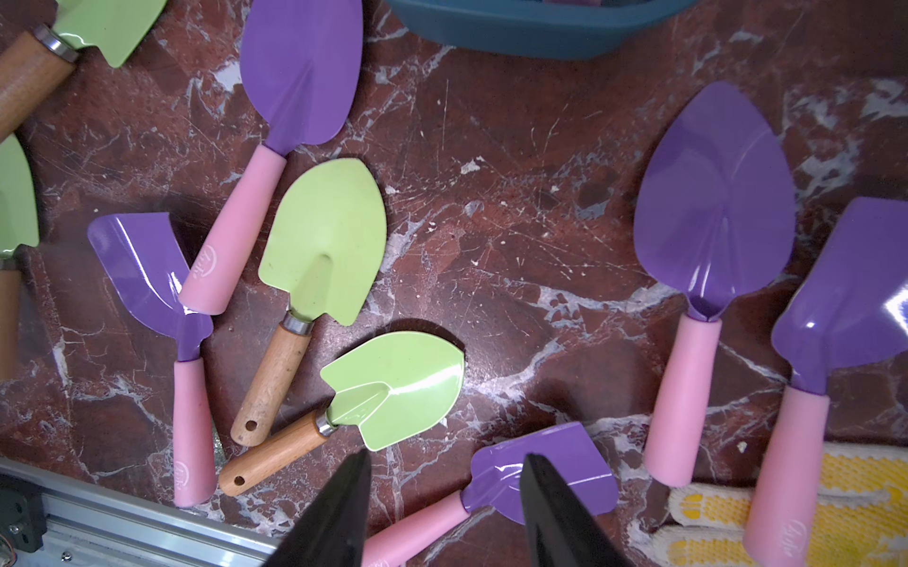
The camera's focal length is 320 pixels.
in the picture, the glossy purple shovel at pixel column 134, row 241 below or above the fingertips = above
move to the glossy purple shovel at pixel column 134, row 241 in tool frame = 20.5 cm to the left, 1.9 cm up, 13.5 cm forward
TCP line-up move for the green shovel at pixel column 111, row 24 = 20.5 cm to the left, 13.4 cm up
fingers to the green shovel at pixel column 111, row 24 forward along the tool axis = 17.6 cm
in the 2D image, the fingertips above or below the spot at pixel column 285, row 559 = above
